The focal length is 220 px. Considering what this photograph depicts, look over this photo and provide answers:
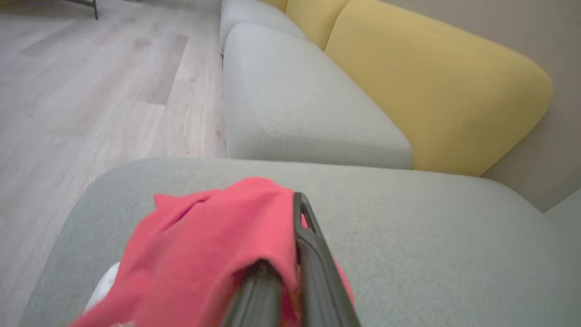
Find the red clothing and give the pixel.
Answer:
[218,245]

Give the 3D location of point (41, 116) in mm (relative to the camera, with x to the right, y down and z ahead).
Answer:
(-913, -174, 796)

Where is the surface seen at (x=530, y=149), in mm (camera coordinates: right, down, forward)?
(719, -44, 656)

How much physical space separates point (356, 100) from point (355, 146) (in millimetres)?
287

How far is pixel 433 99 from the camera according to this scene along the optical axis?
0.71 m

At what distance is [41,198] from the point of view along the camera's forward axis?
0.59 metres

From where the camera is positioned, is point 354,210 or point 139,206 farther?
point 354,210

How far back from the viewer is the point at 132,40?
150.3cm

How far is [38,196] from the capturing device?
59.1cm

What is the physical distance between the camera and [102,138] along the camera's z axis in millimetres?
808

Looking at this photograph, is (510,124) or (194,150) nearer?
(510,124)

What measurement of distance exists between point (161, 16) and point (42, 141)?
1919 mm

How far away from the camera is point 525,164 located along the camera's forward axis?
2.182 ft

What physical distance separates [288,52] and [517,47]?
832mm

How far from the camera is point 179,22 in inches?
82.67

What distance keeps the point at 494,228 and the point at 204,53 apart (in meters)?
1.90

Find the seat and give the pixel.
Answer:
[431,227]

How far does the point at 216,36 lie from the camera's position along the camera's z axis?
2.11 metres

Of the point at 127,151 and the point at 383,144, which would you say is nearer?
the point at 383,144
